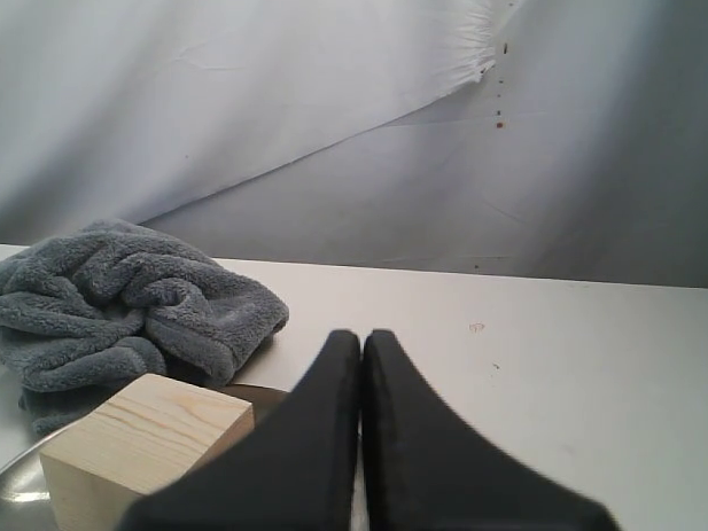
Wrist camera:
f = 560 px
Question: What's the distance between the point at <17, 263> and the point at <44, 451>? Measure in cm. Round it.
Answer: Roughly 23 centimetres.

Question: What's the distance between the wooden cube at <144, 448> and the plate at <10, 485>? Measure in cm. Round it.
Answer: Roughly 14 centimetres.

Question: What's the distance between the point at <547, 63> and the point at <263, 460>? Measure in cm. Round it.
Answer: Roughly 78 centimetres.

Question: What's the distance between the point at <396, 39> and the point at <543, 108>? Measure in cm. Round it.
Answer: Roughly 22 centimetres.

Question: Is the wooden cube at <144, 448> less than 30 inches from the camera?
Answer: Yes.

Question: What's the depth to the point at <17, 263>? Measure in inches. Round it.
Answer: 19 inches or so.

